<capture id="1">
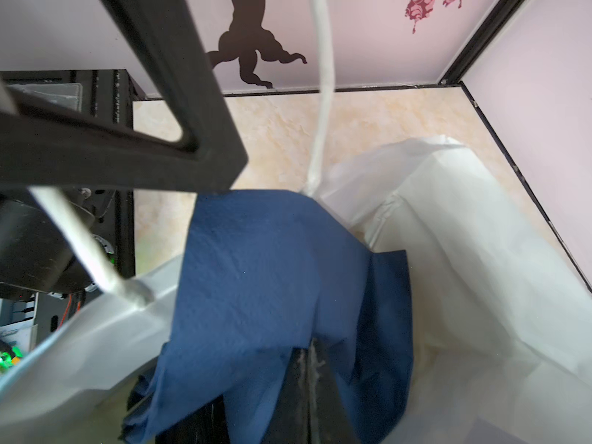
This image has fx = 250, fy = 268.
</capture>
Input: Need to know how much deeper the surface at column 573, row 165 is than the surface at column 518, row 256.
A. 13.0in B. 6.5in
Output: A
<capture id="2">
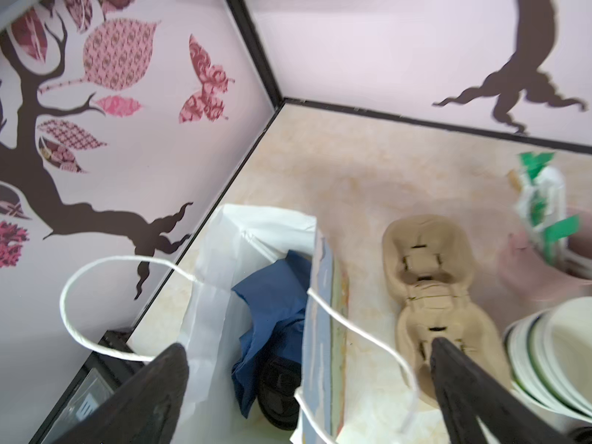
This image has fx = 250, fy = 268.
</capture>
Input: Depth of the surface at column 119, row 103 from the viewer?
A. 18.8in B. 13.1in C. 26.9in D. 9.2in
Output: A
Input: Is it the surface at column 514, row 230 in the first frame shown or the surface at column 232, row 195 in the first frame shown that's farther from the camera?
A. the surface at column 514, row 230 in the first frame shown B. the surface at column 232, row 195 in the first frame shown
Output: A
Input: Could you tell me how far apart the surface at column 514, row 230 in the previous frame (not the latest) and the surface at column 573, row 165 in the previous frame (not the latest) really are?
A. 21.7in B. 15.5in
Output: A
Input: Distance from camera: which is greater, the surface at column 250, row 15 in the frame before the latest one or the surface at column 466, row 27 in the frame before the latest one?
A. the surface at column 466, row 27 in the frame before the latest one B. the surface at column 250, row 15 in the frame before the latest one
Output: A
